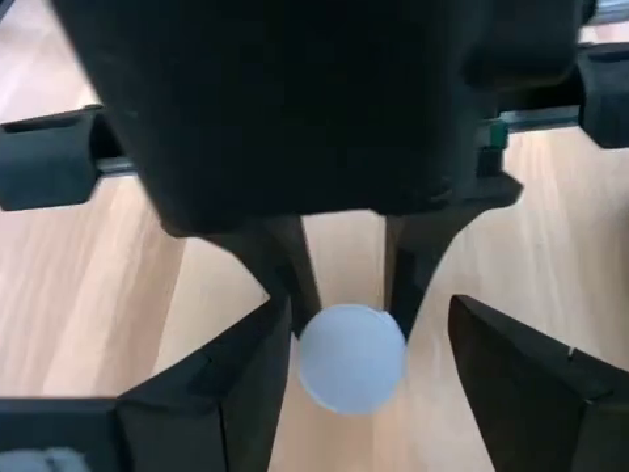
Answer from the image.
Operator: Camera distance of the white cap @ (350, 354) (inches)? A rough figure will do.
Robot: I'd say 4 in.
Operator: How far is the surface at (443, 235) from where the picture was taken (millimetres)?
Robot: About 119 mm.
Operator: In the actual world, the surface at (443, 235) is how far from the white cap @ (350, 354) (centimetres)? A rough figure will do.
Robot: Roughly 4 cm.
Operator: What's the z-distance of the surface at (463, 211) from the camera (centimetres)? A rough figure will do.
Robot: The camera is 11 cm from the surface at (463, 211).
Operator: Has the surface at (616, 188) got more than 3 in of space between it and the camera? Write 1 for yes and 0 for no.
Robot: 1
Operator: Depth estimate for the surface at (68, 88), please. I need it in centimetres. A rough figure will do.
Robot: I'd estimate 28 cm.
